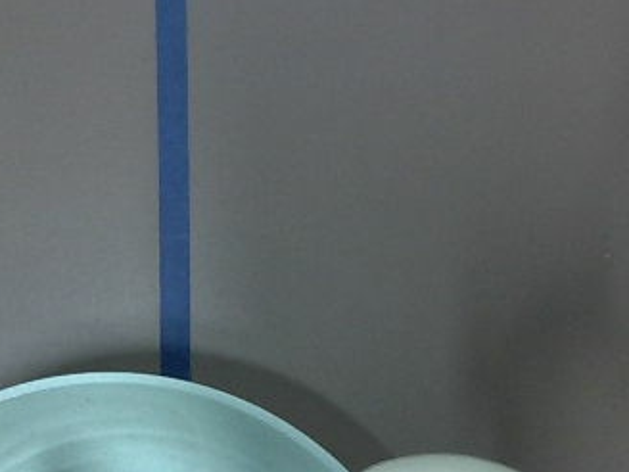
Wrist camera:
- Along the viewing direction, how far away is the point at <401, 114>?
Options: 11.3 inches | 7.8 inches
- 11.3 inches
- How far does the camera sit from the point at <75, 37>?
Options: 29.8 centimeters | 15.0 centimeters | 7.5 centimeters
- 29.8 centimeters
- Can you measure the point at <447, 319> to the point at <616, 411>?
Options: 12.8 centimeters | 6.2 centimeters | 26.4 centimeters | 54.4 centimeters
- 6.2 centimeters
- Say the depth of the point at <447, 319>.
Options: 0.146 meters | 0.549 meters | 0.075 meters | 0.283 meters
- 0.283 meters
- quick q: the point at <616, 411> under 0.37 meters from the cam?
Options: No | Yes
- Yes
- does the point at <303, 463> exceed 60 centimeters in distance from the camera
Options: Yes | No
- No
